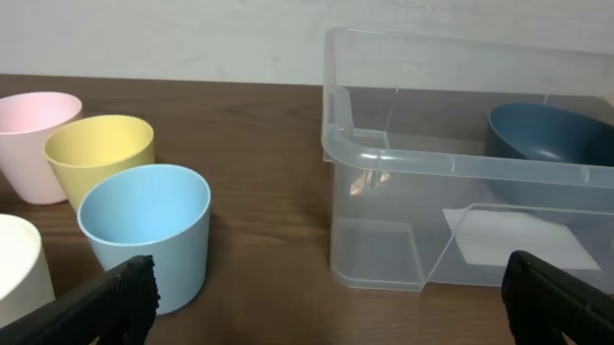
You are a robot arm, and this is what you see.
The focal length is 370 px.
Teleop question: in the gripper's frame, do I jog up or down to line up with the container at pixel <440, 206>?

down

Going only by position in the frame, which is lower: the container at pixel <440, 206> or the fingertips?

the fingertips

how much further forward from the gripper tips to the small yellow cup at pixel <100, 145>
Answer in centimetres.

21.0 centimetres

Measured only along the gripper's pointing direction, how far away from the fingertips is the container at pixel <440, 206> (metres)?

0.111 metres

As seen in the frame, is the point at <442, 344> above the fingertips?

no

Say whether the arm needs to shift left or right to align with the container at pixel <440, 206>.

right

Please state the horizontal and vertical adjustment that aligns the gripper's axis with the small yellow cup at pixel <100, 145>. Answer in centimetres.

19.3 centimetres to the left / 6.6 centimetres down

